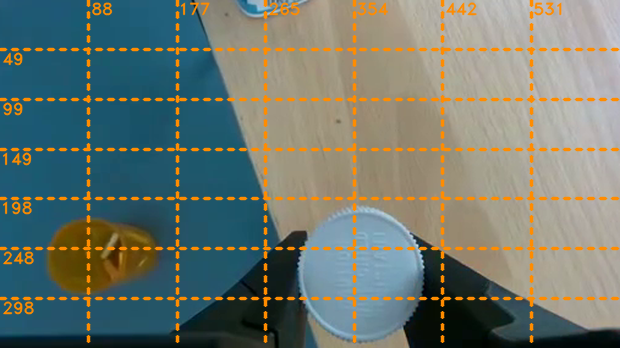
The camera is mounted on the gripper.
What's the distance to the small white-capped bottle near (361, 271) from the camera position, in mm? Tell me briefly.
75 mm, roughly.

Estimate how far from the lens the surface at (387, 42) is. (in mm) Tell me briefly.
Estimated at 166 mm.

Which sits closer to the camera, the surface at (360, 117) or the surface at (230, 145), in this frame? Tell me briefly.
the surface at (360, 117)

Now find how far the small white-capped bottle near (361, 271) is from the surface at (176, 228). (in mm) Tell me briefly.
Approximately 244 mm.

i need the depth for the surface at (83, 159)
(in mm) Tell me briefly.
About 299 mm.

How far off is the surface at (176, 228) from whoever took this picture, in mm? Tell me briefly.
Depth: 293 mm.

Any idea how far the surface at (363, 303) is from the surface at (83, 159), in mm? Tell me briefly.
Around 289 mm.

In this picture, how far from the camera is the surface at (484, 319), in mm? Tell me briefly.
I'd say 60 mm.

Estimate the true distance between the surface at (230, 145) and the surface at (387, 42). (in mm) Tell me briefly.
About 171 mm apart.

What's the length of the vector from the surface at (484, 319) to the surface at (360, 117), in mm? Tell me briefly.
It comes to 109 mm.

